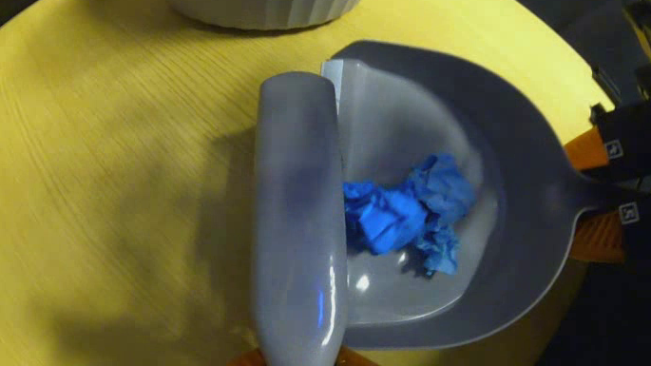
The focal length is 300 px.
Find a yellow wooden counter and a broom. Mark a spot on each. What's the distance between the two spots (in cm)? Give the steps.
Yellow wooden counter: at (73, 225), depth ≈ 16.0 cm
Broom: at (299, 225), depth ≈ 11.9 cm
Difference across the image ≈ 15.0 cm
Depth difference = 16.0 - 11.9 = 4.1 cm
Total distance = √(difference across the image² + depth difference²) = √(15.0² + 4.1²) = 15.6 cm
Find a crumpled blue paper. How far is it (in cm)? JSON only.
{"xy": [406, 215], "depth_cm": 16.3}
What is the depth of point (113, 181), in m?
0.170
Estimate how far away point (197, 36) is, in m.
0.193
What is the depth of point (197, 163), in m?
0.179
